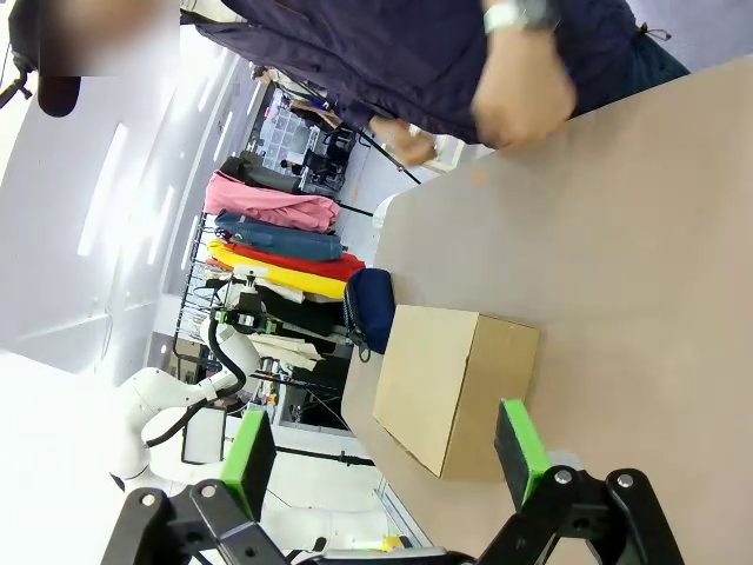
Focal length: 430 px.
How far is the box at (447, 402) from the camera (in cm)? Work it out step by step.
Real size ≈ 17.8 cm
Opposite edges: (430, 471), (471, 312)
Size in the image = √((471 − 430)² + (471 − 312)²) = 164 px
Depth = focal length × real size ÷ size in the image = 430 × 17.8 ÷ 164 = 46.7 cm
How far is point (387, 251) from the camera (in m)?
1.047
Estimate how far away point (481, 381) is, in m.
0.428
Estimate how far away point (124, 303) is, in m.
4.187
